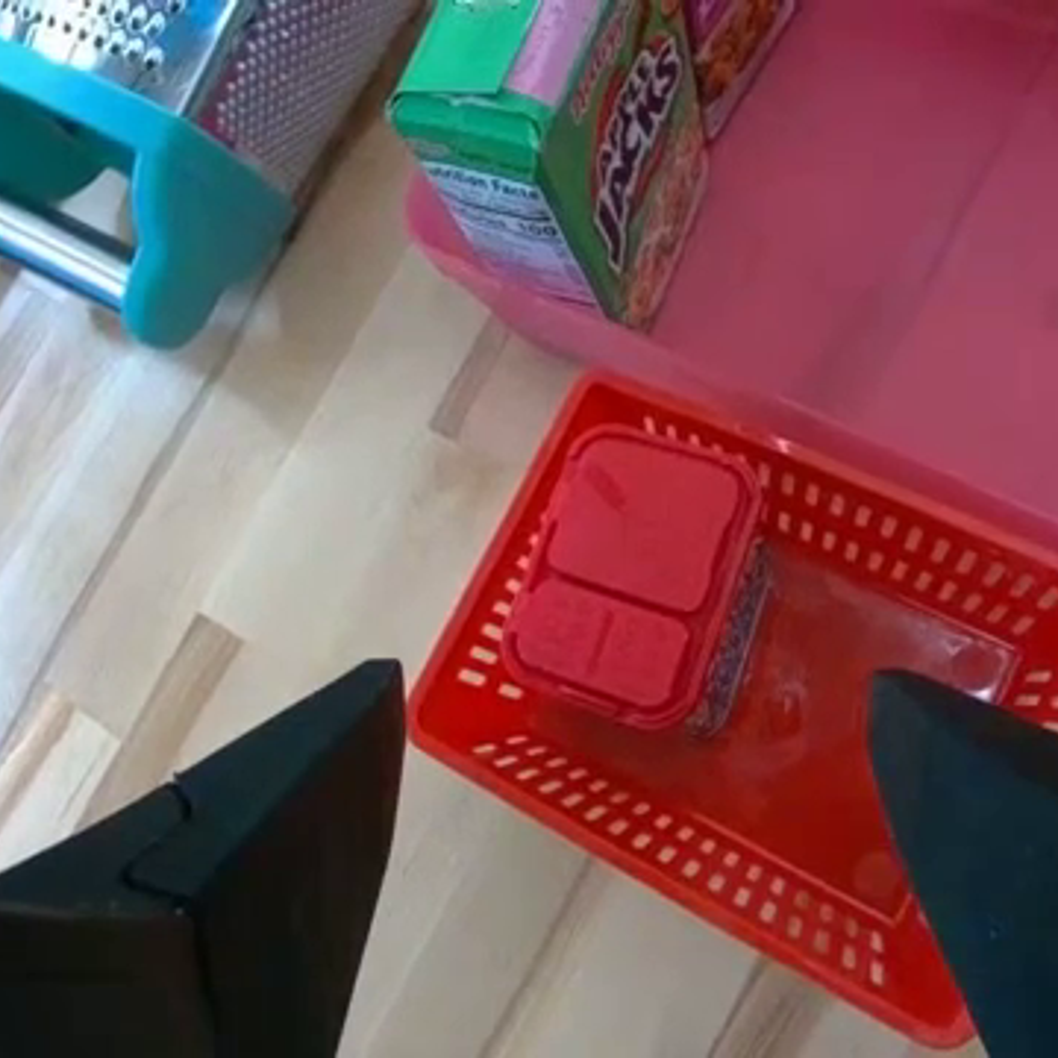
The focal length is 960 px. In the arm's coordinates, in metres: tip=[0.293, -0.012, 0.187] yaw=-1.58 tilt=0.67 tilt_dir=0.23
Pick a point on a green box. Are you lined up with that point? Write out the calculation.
Green box: at (548, 107)
Where the gripper would land if lowered straight down: (703, 786)
Error right in the picture ≈ -0.021 m
Error up in the picture ≈ 0.137 m
Picture right, in the arm's axes = (cos(yaw), sin(yaw)) = (cos(-1.58), sin(-1.58)) = (-0.009, -1.000)
Picture up, in the arm's axes = (-sin(yaw), cos(yaw)) = (1.000, -0.009)
Move = error right × picture right + error up × picture up = -0.021 × (-0.009, -1.000) + 0.137 × (1.000, -0.009) = (0.137, 0.020) m
Target = tip + move = (0.293, -0.012) + (0.137, 0.020) = (0.430, 0.008) m
Distance to move = √(0.137² + 0.020²) = 0.138 m
Lined up (within 0.02 m)? 0.138 ≥ 0.02, so no
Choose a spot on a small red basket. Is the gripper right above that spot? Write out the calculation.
Small red basket: at (736, 818)
Where the gripper would land if lowered straight down: (703, 786)
Error right in the picture ≈ 0.009 m
Error up in the picture ≈ -0.010 m
Picture right, in the arm's axes = (cos(yaw), sin(yaw)) = (cos(-1.58), sin(-1.58)) = (-0.009, -1.000)
Picture up, in the arm's axes = (-sin(yaw), cos(yaw)) = (1.000, -0.009)
Move = error right × picture right + error up × picture up = 0.009 × (-0.009, -1.000) + (-0.010) × (1.000, -0.009) = (-0.010, -0.009) m
Target = tip + move = (0.293, -0.012) + (-0.010, -0.009) = (0.283, -0.021) m
Distance to move = √((-0.010)² + (-0.009)²) = 0.013 m
Lined up (within 0.02 m)? 0.013 < 0.02, so yes
